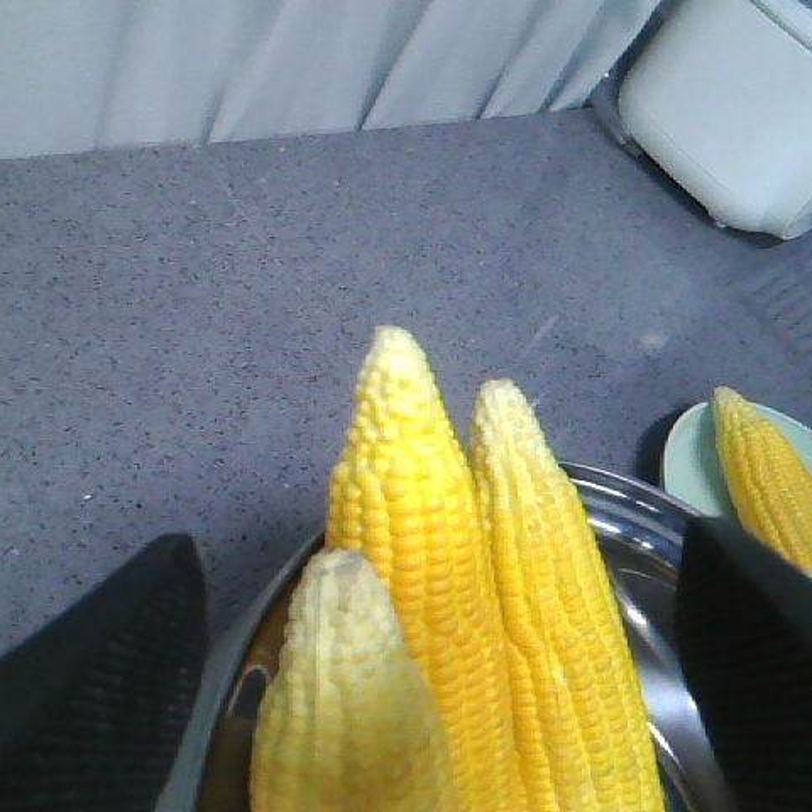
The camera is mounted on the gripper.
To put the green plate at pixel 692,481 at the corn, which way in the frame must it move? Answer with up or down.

Down

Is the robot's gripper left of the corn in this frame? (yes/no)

Yes

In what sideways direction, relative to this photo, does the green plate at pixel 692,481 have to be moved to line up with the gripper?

Left

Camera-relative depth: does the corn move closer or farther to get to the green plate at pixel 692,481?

Farther

